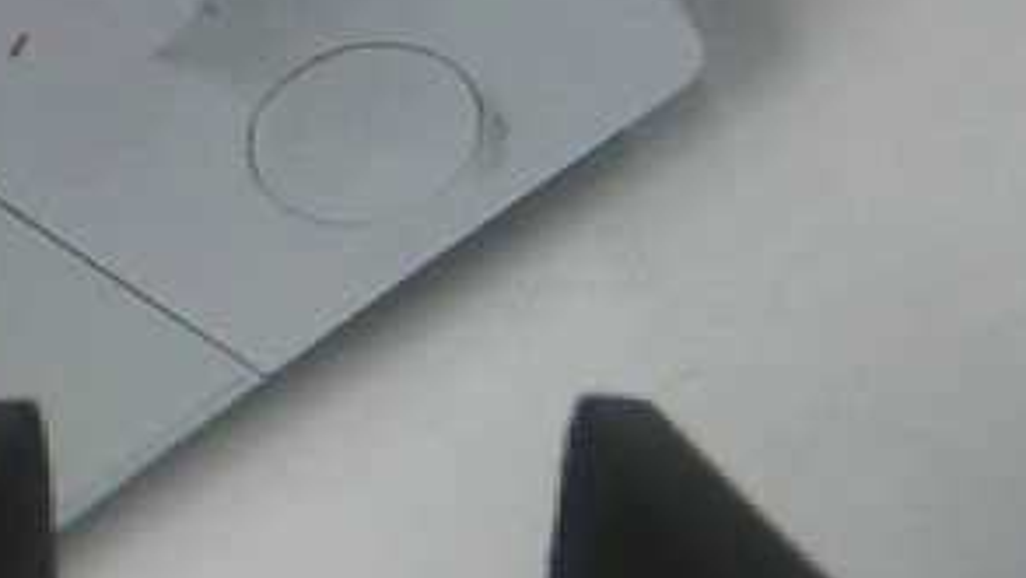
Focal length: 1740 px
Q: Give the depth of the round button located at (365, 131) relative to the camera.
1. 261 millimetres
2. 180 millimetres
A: 1
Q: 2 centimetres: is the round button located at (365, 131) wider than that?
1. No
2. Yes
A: 2
